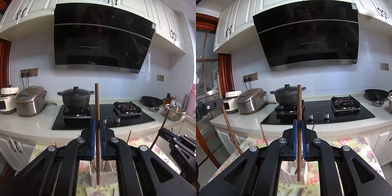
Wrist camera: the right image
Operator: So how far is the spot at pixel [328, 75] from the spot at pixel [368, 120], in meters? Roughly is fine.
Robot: 0.64 meters
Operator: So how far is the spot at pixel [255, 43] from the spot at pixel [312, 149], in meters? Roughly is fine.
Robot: 1.31 meters
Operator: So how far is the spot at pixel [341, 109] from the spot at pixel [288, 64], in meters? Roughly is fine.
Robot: 0.63 meters
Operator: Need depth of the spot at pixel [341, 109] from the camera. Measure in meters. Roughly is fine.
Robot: 0.62 meters
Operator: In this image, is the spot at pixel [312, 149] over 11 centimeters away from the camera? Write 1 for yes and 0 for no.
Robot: 0
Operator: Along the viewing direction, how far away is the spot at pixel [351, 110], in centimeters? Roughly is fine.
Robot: 60 centimeters
